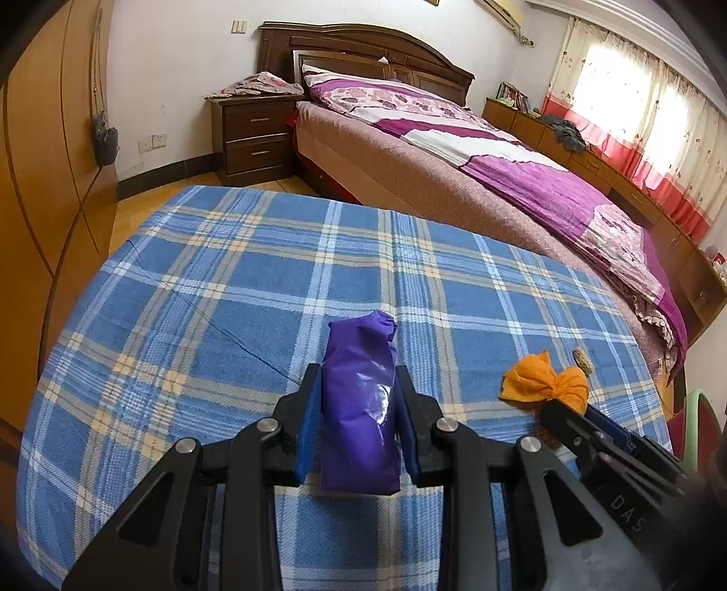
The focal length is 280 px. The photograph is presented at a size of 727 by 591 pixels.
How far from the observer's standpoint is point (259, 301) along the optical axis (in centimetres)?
16.5

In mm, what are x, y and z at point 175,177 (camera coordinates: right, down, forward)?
(-1127, -750, 1305)

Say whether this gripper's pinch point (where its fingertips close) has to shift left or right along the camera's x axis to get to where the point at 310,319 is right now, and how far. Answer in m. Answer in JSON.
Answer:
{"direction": "left", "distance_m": 0.029}

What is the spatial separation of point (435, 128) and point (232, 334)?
50.85 inches

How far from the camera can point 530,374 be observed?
150mm

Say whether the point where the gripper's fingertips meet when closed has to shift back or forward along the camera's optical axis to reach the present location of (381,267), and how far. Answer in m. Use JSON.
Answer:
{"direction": "forward", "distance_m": 0.077}

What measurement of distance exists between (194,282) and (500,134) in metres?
2.172

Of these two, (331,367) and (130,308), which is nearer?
(331,367)

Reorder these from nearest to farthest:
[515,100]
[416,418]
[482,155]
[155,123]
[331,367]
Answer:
[416,418] → [331,367] → [482,155] → [155,123] → [515,100]

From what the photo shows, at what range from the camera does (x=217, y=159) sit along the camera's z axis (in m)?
1.283

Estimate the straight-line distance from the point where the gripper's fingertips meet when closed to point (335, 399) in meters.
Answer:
0.028

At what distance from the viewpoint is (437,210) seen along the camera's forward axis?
80.0 centimetres

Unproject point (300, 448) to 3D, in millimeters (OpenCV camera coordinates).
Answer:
(-17, 41, 69)

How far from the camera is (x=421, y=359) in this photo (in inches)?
6.24

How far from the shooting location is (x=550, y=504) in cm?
4.1

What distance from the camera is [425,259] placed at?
22.7 centimetres

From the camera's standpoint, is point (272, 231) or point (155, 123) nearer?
point (272, 231)

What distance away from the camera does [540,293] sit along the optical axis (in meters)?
0.235

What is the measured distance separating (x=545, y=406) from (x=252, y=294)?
19.5cm

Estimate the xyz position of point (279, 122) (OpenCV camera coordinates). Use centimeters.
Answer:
(-42.6, -94.3, 121.3)

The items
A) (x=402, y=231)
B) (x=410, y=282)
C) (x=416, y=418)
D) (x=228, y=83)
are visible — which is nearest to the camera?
(x=416, y=418)

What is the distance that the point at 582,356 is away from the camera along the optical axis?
7.07 inches

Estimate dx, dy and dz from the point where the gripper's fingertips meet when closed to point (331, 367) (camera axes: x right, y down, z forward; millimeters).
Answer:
(-12, -7, -17)

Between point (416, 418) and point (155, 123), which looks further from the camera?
point (155, 123)

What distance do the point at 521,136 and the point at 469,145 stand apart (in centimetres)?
224.3

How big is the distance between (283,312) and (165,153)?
1.719 meters

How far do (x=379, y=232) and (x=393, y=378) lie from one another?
6.25 inches
